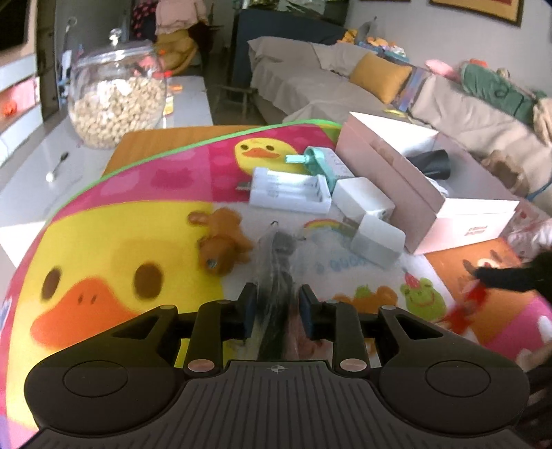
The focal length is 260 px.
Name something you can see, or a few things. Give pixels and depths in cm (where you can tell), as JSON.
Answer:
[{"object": "cartoon play mat", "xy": [104, 235], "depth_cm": 18.0}, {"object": "yellow cushion", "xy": [380, 78], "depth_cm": 116.6}, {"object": "white battery charger", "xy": [290, 193], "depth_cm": 25.0}, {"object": "spoon", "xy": [57, 168]}, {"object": "open pink-and-white box", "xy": [424, 193], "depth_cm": 20.5}, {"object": "teal plug", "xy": [317, 161], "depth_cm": 28.5}]

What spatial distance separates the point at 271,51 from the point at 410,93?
1.154m

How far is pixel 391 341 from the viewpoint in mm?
73

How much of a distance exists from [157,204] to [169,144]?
147mm

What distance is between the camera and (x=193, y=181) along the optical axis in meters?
0.254

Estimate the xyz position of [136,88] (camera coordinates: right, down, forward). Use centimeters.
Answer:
(-33.6, -33.4, 48.7)

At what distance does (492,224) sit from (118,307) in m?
0.390

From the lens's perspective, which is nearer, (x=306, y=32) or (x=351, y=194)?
(x=351, y=194)

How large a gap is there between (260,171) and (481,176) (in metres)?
0.327

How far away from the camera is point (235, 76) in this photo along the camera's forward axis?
1.886 metres

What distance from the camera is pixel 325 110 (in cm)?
90.2

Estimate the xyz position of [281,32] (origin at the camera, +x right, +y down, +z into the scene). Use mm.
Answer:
(39, -1625, 1698)

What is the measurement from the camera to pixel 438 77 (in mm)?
936

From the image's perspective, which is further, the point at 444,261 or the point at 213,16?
the point at 213,16

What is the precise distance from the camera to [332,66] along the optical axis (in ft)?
5.659

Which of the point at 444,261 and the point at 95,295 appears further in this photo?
the point at 444,261

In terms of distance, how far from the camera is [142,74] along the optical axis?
48.8 cm

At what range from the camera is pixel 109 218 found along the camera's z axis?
0.195m
